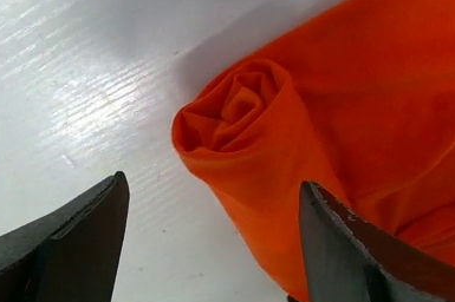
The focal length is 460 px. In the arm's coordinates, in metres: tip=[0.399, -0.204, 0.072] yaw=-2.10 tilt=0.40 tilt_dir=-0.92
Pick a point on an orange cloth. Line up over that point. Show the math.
Orange cloth: at (441, 100)
Where the gripper would land: (206, 158)
Gap right in the picture: about 0.110 m
Gap up in the picture: about 0.000 m
Picture right, in the arm's axes = (cos(yaw), sin(yaw)) = (cos(-2.10), sin(-2.10)) = (-0.505, -0.863)
Picture up, in the arm's axes = (-sin(yaw), cos(yaw)) = (0.863, -0.505)
Move = gap right * picture right + gap up * picture up = 0.110 * (-0.505, -0.863) + 0.000 * (0.863, -0.505) = (-0.056, -0.095) m
Target = tip + move = (0.399, -0.204) + (-0.056, -0.095) = (0.343, -0.299) m
Length of the move = sqrt((-0.056)^2 + (-0.095)^2) = 0.110 m
Lined up before the move (within 0.02 m)? 0.110 >= 0.02, so no
